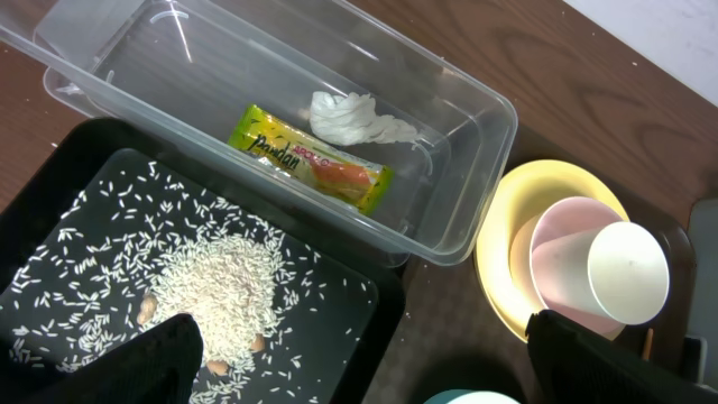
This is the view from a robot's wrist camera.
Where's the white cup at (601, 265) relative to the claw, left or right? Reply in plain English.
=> From the hand's current position, the white cup at (601, 265) is to the right.
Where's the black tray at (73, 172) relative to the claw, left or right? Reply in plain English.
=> From the hand's current position, the black tray at (73, 172) is to the left.
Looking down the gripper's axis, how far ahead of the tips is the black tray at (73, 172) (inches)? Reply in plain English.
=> The remaining forward travel before the fingers are even with the black tray at (73, 172) is 7.1 inches.
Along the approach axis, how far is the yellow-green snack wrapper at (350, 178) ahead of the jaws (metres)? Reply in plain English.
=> Moving straight along its axis, the tool tip reaches the level of the yellow-green snack wrapper at (350, 178) after 0.217 metres.
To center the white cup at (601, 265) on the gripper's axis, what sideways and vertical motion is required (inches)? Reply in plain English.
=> The sideways and vertical offset from the gripper's axis to the white cup at (601, 265) is 7.1 inches to the right and 3.6 inches down.
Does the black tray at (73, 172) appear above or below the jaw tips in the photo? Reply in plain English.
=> In the photo, the black tray at (73, 172) is above the jaw tips.
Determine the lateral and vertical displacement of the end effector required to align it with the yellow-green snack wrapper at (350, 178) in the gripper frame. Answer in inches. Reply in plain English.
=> The alignment correction needed for the yellow-green snack wrapper at (350, 178) in the gripper's own frame is 0.4 inches to the left and 1.8 inches down.
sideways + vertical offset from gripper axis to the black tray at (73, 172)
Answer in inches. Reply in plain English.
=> To line the gripper up with the black tray at (73, 172) in its own frame, it should move 8.5 inches to the left and 1.0 inches down.
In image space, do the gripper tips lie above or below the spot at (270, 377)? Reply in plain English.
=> The gripper tips appear above the spot at (270, 377) in the 2D image.
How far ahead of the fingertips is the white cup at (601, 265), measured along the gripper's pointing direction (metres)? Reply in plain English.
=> Along the gripper's pointing direction, the white cup at (601, 265) lies ahead of the fingertips by 0.154 metres.
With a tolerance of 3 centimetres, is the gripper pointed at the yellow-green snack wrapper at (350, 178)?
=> No.
